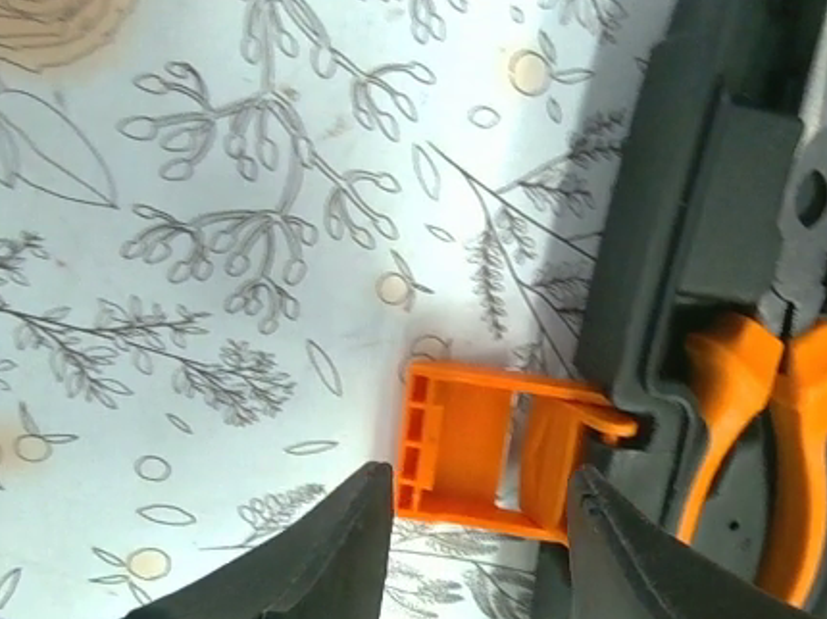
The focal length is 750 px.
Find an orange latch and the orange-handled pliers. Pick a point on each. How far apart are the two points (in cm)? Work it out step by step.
Orange latch: at (458, 406), depth: about 17.1 cm
Orange-handled pliers: at (783, 360), depth: about 17.3 cm
Offset across the image: about 7.6 cm
Depth offset = 17.3 - 17.1 = 0.2 cm
Distance = sqrt(offset across the image^2 + depth offset^2) = sqrt(7.6^2 + 0.2^2) = 7.6 cm
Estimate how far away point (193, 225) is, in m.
0.147
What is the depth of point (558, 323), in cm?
17.9
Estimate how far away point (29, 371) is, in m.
0.145
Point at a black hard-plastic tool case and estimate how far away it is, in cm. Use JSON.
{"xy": [689, 245], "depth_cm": 15.0}
